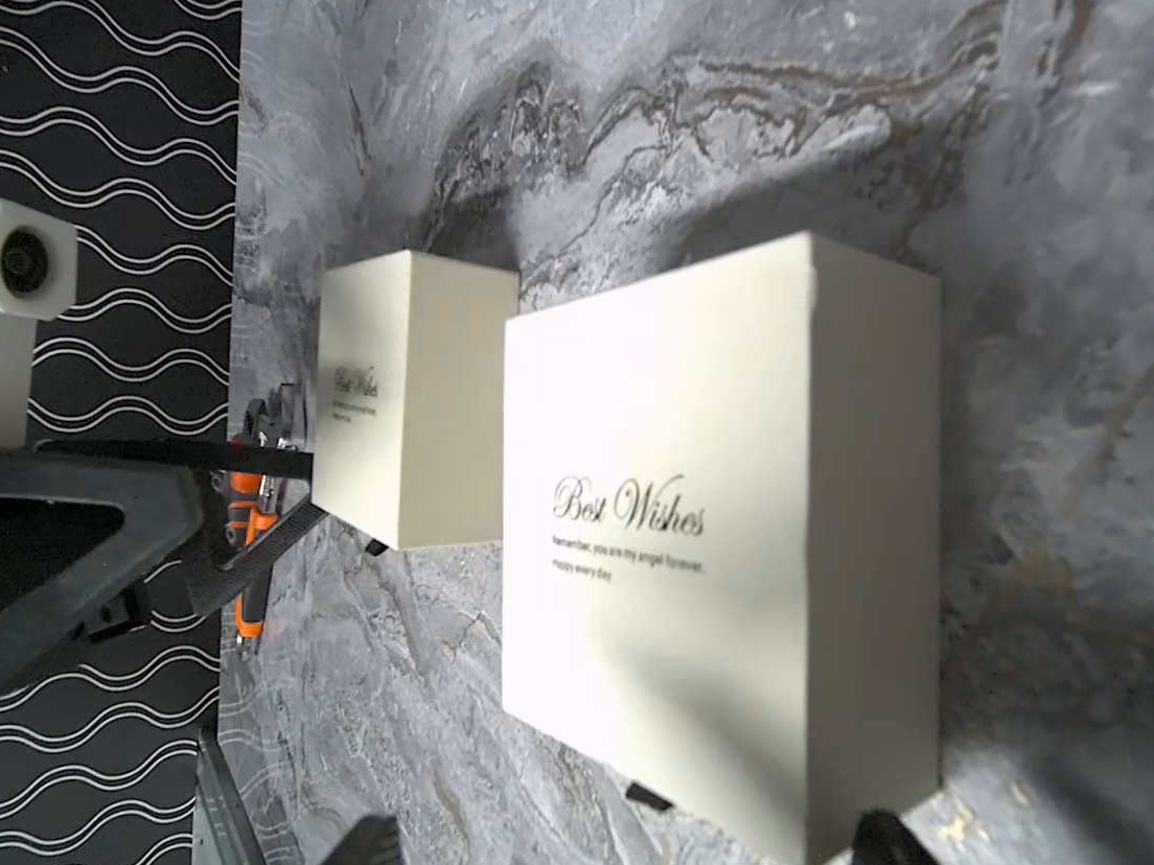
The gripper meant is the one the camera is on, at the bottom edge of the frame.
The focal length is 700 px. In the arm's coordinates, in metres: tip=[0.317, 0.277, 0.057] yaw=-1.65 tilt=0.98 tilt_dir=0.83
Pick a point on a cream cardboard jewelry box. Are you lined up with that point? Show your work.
Cream cardboard jewelry box: pixel (720, 450)
Spot straight below the gripper: (703, 828)
Gap right in the picture ≈ 0.004 m
Gap up in the picture ≈ 0.051 m
Picture right, in the arm's axes = (cos(yaw), sin(yaw)) = (cos(-1.65), sin(-1.65)) = (-0.079, -0.997)
Picture up, in the arm's axes = (-sin(yaw), cos(yaw)) = (0.997, -0.079)
Move = gap right * picture right + gap up * picture up = 0.004 * (-0.079, -0.997) + 0.051 * (0.997, -0.079) = (0.051, -0.008) m
New position = tip + move = (0.317, 0.277) + (0.051, -0.008) = (0.368, 0.269) m
Distance to move = sqrt(0.051^2 + (-0.008)^2) = 0.052 m
Lined up (within 0.02 m)? 0.052 >= 0.02, so no
